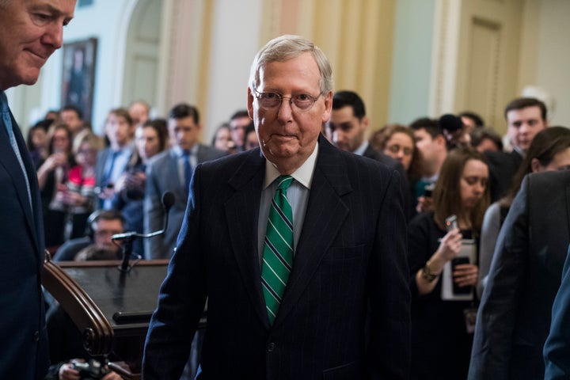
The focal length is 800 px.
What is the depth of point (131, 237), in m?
2.906
